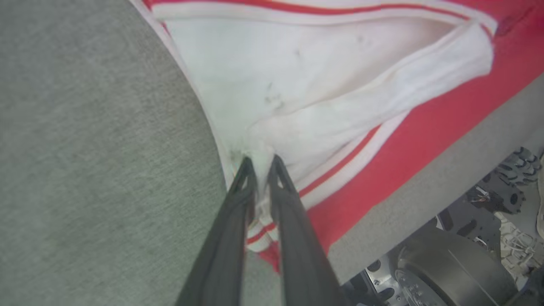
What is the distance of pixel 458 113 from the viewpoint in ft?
0.440

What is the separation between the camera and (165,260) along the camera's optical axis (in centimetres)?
11.3

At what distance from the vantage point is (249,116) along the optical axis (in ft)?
0.356

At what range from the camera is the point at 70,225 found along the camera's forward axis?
101mm

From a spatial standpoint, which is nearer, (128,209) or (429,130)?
(128,209)

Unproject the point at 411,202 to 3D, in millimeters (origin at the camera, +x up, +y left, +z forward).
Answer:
(-43, -104, 155)

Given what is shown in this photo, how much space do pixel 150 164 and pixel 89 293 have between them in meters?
0.081

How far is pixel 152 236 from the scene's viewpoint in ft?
0.361

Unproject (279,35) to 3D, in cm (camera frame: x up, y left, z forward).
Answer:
(5.5, -0.3, 10.3)

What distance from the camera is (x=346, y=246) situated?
0.495 ft

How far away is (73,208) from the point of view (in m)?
0.100

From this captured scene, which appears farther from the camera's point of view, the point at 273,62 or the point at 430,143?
the point at 430,143

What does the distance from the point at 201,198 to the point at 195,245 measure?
2.8 centimetres

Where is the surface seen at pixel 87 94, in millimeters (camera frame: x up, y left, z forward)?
(25, 90, 97)

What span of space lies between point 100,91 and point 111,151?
29mm

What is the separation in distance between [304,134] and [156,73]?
81 millimetres

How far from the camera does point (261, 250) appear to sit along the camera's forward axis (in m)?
0.119

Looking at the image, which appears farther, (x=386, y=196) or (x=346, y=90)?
(x=386, y=196)

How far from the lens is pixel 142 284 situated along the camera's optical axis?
0.368 ft

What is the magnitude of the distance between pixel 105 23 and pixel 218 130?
2.92 inches
